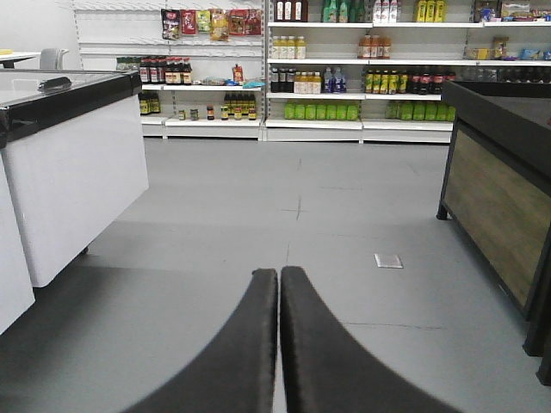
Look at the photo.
distance from camera to the spot at pixel <58, 122> (feet): 4.1
measured depth of the spot at pixel <445, 385> (feet): 4.4
the spot at pixel <407, 246> depth estimate (feet): 7.0
